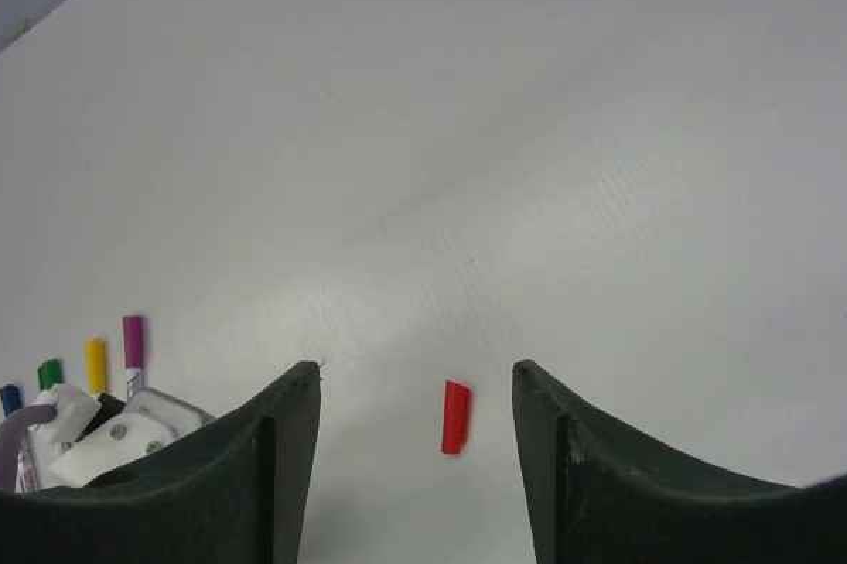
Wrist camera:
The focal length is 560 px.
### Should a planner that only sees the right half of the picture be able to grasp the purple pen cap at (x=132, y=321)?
no

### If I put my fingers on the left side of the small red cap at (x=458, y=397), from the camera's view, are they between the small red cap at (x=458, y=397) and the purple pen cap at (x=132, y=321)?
yes

